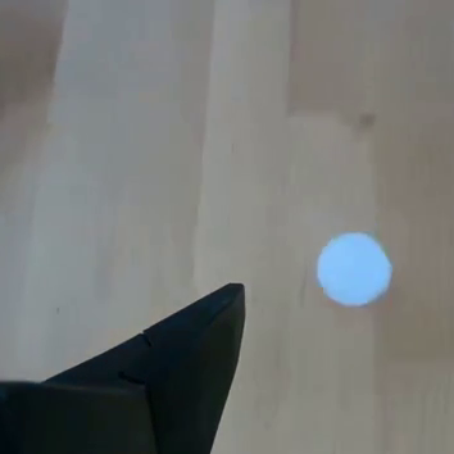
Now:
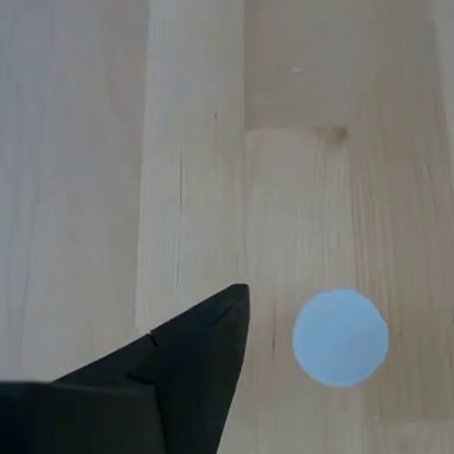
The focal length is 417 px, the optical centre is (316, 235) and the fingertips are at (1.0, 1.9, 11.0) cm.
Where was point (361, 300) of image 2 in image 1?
[371, 247]
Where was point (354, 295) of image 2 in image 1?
[366, 238]
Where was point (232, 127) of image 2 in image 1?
[277, 115]
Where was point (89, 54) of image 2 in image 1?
[167, 54]
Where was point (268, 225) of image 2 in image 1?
[303, 198]
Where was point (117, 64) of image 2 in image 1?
[188, 62]
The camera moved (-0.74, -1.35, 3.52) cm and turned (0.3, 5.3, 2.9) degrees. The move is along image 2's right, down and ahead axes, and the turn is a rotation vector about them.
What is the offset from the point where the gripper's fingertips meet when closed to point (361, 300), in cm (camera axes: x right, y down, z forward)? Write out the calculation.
Same point in image 1: (371, 247)
Lens distortion: small
Corrected for the turn = (371, 247) rotated by (-0.3, -5.3, -2.9) degrees = (333, 247)
Shift in y = 247 - 300 = -53 px
Pixels from centre = 247 - 235 = 12 px
Depth = (focal length * move down - pixels from centre * move ahead) / shift = (417 * (-1.35) - 12 * 3.52) / (-53) = (-562.95 - 42.24) / (-53) = -605.19 / (-53) = 11.4 cm
Right of the camera = (x - centre x) * depth / focal length = (361 - 316) * 11.4 / 417 = 1.2 cm
Down from the camera = (y - centre y) * depth / focal length = (300 - 235) * 11.4 / 417 = 1.8 cm
Offset = (right, down, depth) - fingertips = (1.2, 1.8, 11.4) - (1.0, 1.9, 11.0) = (0.2, -0.1, 0.4) cm
Between the fingers? yes
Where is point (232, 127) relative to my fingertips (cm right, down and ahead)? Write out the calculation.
Same point in image 1: (277, 115)
Lens distortion: small
Corrected for the turn = (277, 115) rotated by (-0.3, -5.3, -2.9) degrees = (232, 119)
Shift in y = 119 - 127 = -8 px, too small to triangulate
Depth by eye ~ 19.3 cm
Right of the camera = (x - centre x) * depth / focal length = (232 - 316) * 19.3 / 417 = -3.9 cm
Down from the camera = (y - centre y) * depth / focal length = (127 - 235) * 19.3 / 417 = -5.0 cm
Offset = (right, down, depth) - fingertips = (-3.9, -5.0, 19.3) - (1.0, 1.9, 11.0) = (-4.9, -6.9, 8.3) cm
Between the fingers? no
